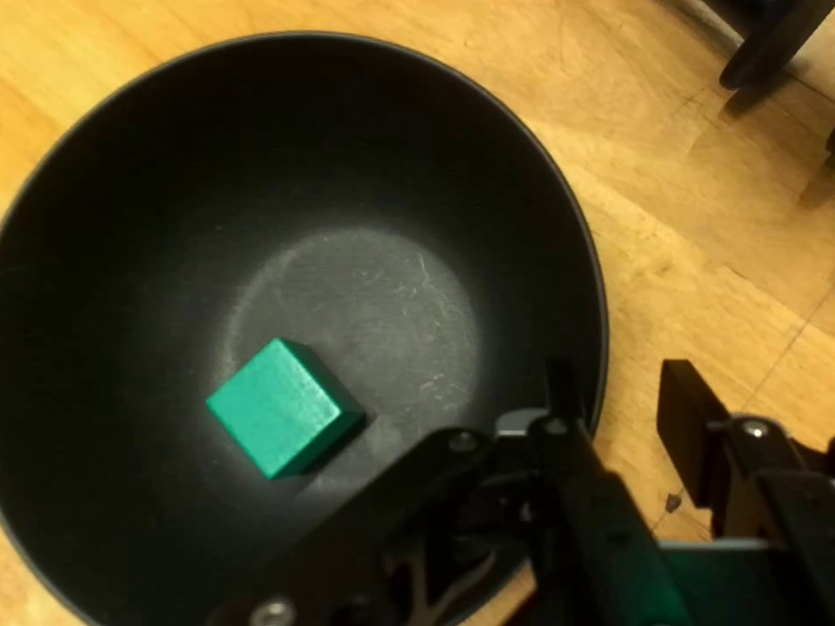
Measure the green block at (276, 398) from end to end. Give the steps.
Actual size ≈ 3.9 cm
Edge pixels: (246, 363), (322, 452)
Size in the image = √((322 − 246)² + (452 − 363)²) = 117 px
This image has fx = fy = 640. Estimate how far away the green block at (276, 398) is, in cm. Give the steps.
Depth = focal length × actual size ÷ size in the image = 640 × 3.9 ÷ 117 = 21.3 cm
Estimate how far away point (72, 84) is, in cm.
27.2
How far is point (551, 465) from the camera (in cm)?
11.2
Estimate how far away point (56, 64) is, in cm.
27.5
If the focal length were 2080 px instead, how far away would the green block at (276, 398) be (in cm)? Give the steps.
Depth = focal length × actual size ÷ size in the image = 2080 × 3.9 ÷ 117 = 69.3 cm
